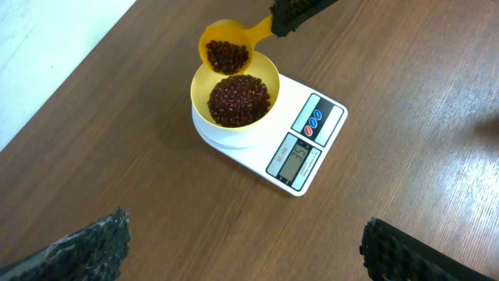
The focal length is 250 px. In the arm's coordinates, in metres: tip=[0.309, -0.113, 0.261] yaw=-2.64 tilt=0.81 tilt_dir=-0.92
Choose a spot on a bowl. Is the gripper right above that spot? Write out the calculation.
Bowl: at (262, 69)
Where the gripper would land: (279, 231)
Gap right in the image ≈ -0.014 m
Gap up in the image ≈ 0.215 m
Image right, in the arm's axes = (cos(yaw), sin(yaw)) = (cos(-2.64), sin(-2.64)) = (-0.877, -0.481)
Image up, in the arm's axes = (-sin(yaw), cos(yaw)) = (0.481, -0.877)
Move = gap right × image right + gap up × image up = -0.014 × (-0.877, -0.481) + 0.215 × (0.481, -0.877) = (0.116, -0.182) m
Goal = tip + move = (0.309, -0.113) + (0.116, -0.182) = (0.425, -0.295) m
Distance to move = √(0.116² + (-0.182)²) = 0.216 m
Lined up (within 0.02 m)? 0.216 ≥ 0.02, so no
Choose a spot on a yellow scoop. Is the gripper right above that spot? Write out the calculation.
Yellow scoop: at (228, 30)
Where the gripper would land: (279, 231)
Gap right in the image ≈ -0.044 m
Gap up in the image ≈ 0.210 m
Image right, in the arm's axes = (cos(yaw), sin(yaw)) = (cos(-2.64), sin(-2.64)) = (-0.877, -0.481)
Image up, in the arm's axes = (-sin(yaw), cos(yaw)) = (0.481, -0.877)
Move = gap right × image right + gap up × image up = -0.044 × (-0.877, -0.481) + 0.210 × (0.481, -0.877) = (0.140, -0.163) m
Goal = tip + move = (0.309, -0.113) + (0.140, -0.163) = (0.449, -0.276) m
Distance to move = √(0.140² + (-0.163)²) = 0.215 m
Lined up (within 0.02 m)? 0.215 ≥ 0.02, so no
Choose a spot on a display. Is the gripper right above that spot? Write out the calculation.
Display: at (297, 157)
Where the gripper would land: (279, 231)
Gap right in the image ≈ 0.030 m
Gap up in the image ≈ 0.100 m
Image right, in the arm's axes = (cos(yaw), sin(yaw)) = (cos(-2.64), sin(-2.64)) = (-0.877, -0.481)
Image up, in the arm's axes = (-sin(yaw), cos(yaw)) = (0.481, -0.877)
Move = gap right × image right + gap up × image up = 0.030 × (-0.877, -0.481) + 0.100 × (0.481, -0.877) = (0.022, -0.102) m
Goal = tip + move = (0.309, -0.113) + (0.022, -0.102) = (0.331, -0.215) m
Distance to move = √(0.022² + (-0.102)²) = 0.104 m
Lined up (within 0.02 m)? 0.104 ≥ 0.02, so no
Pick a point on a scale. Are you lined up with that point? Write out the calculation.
Scale: at (281, 149)
Where the gripper would land: (279, 231)
Gap right in the image ≈ 0.008 m
Gap up in the image ≈ 0.111 m
Image right, in the arm's axes = (cos(yaw), sin(yaw)) = (cos(-2.64), sin(-2.64)) = (-0.877, -0.481)
Image up, in the arm's axes = (-sin(yaw), cos(yaw)) = (0.481, -0.877)
Move = gap right × image right + gap up × image up = 0.008 × (-0.877, -0.481) + 0.111 × (0.481, -0.877) = (0.046, -0.101) m
Goal = tip + move = (0.309, -0.113) + (0.046, -0.101) = (0.355, -0.214) m
Distance to move = √(0.046² + (-0.101)²) = 0.111 m
Lined up (within 0.02 m)? 0.111 ≥ 0.02, so no
